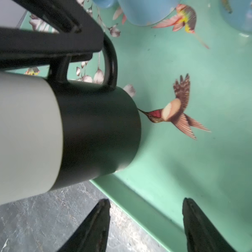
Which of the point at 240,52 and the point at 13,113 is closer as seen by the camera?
the point at 13,113

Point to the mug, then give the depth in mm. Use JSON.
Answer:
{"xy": [36, 135], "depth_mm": 79}

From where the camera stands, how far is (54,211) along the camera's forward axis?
202mm

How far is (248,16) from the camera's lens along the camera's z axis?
0.10 meters

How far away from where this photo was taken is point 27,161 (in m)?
0.08

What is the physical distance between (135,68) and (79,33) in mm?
91

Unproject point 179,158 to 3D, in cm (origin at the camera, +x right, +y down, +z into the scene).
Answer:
(5.2, 3.0, 13.1)

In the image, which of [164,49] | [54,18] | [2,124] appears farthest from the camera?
[164,49]

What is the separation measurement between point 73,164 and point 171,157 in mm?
88

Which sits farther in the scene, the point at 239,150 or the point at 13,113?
the point at 239,150

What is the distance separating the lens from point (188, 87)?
0.14 m

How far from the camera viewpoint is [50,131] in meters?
0.08

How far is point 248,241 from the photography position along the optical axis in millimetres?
96

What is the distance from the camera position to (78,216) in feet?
0.60

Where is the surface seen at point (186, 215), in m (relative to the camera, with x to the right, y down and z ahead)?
(0.038, 0.053, 0.084)

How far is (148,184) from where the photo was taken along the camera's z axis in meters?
0.14

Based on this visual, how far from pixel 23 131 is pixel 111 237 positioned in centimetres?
14.1

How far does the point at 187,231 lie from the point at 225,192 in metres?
0.05
